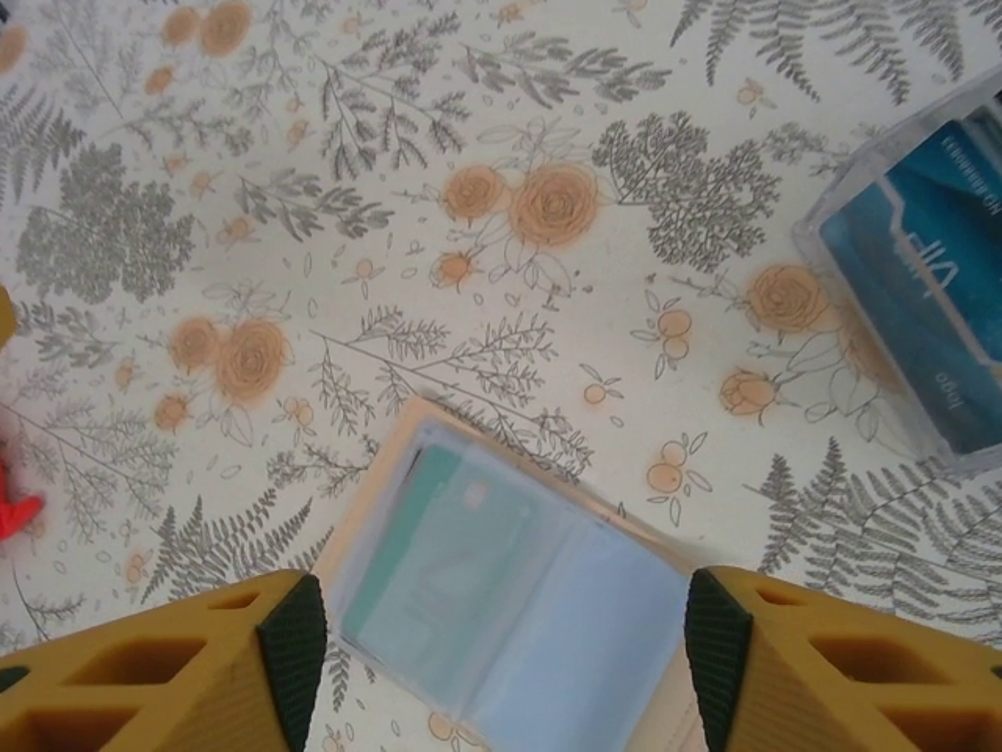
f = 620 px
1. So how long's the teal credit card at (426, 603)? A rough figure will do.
4 in.
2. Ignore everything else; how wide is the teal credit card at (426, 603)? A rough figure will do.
2 in.
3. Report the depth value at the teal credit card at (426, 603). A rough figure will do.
10 in.
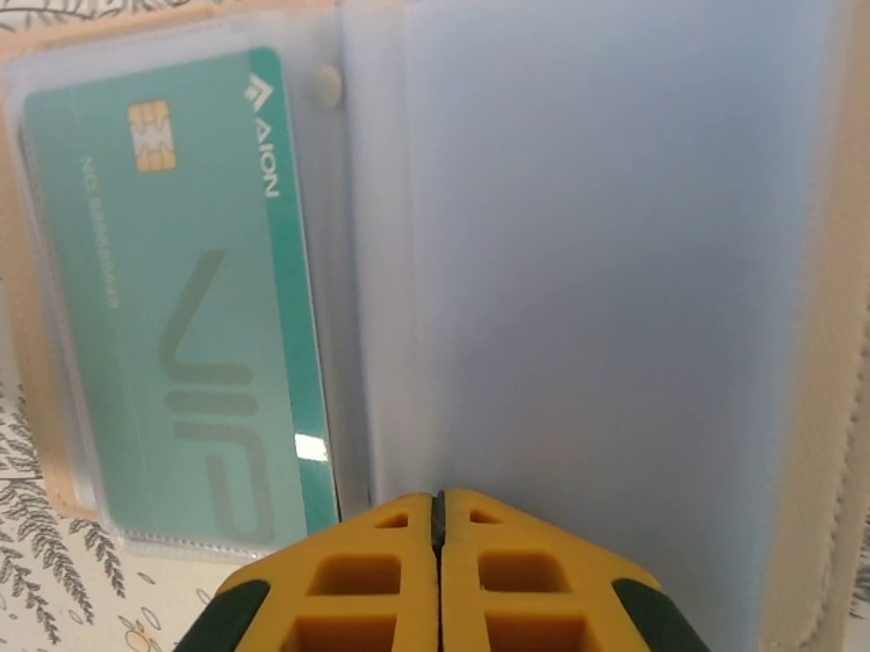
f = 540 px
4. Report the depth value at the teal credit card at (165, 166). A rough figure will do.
4 in.
